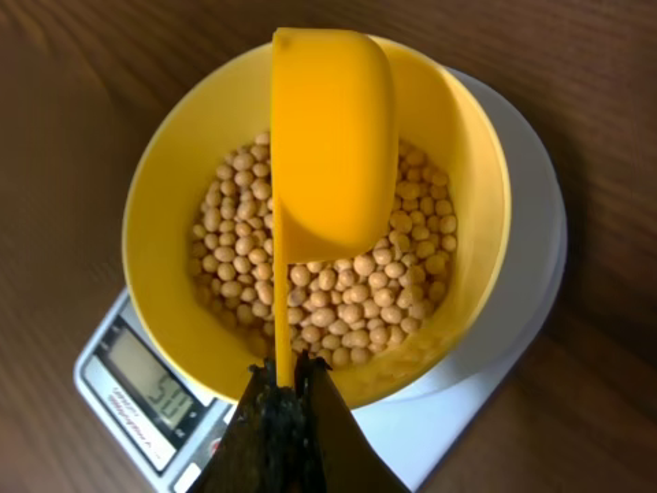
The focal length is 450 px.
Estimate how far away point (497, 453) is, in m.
0.169
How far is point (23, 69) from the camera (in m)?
0.327
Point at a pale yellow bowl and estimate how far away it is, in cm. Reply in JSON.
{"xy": [218, 117], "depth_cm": 16.3}
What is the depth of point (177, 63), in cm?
27.8
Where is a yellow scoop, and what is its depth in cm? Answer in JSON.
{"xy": [333, 107], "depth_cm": 10.5}
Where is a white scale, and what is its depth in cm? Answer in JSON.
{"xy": [163, 416], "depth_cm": 19.8}
